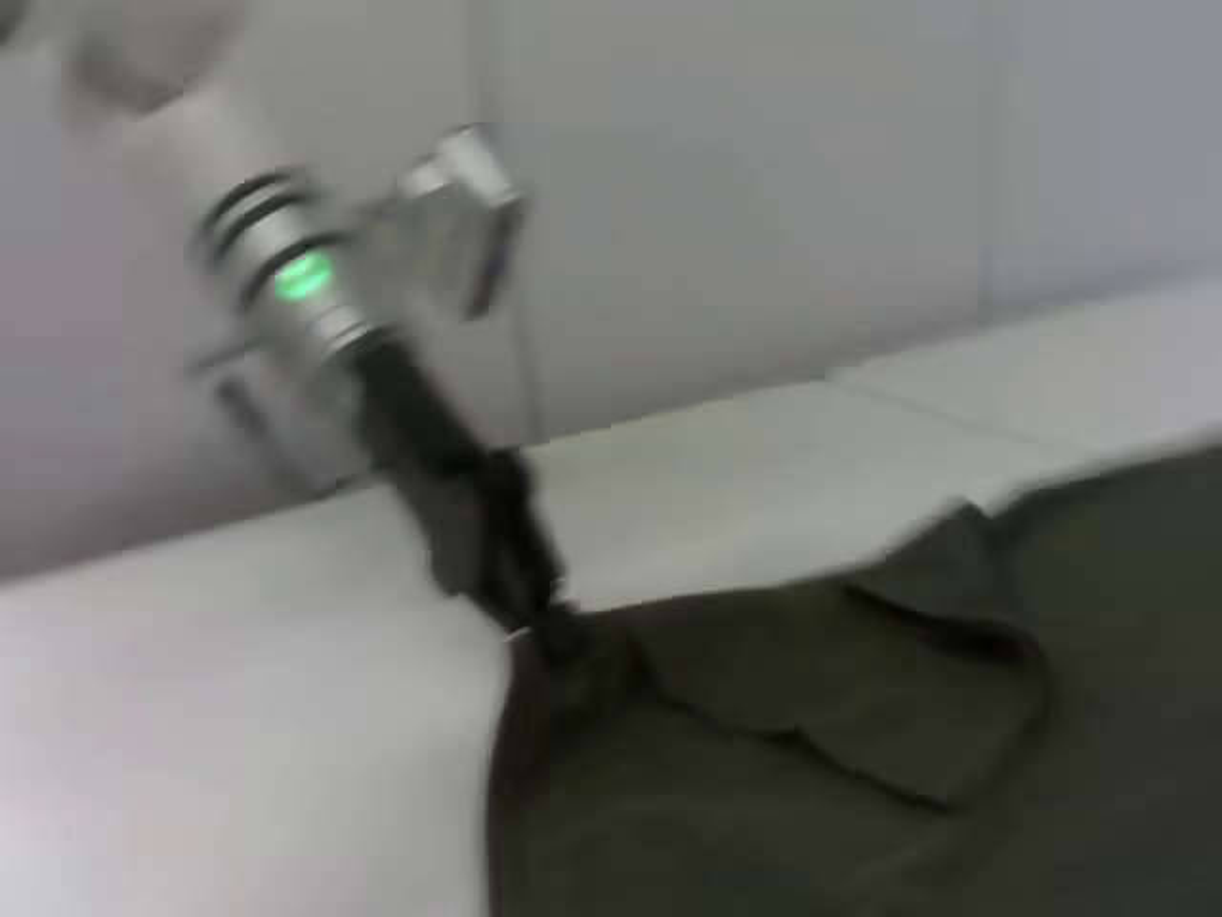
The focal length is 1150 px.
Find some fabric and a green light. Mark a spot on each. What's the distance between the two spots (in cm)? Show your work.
Fabric: pixel (969, 725), depth ≈ 40.9 cm
Green light: pixel (312, 272), depth ≈ 45.1 cm
Difference across the image ≈ 29.3 cm
Depth difference = 45.1 - 40.9 = 4.2 cm
Distance = √(difference across the image² + depth difference²) = √(29.3² + 4.2²) = 29.6 cm
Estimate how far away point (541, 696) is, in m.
0.45
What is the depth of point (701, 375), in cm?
88.3
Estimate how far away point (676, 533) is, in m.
0.60
